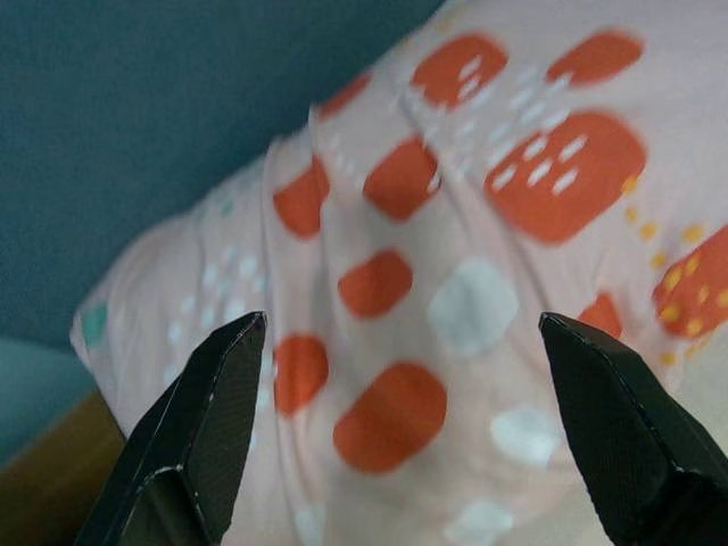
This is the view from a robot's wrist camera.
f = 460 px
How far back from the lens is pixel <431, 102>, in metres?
0.309m
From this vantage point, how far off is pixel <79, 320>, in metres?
0.366m
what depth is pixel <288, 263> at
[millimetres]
293mm
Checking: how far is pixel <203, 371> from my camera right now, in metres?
0.083m
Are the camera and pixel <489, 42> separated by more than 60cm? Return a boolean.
False
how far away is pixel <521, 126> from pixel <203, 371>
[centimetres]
25.1cm
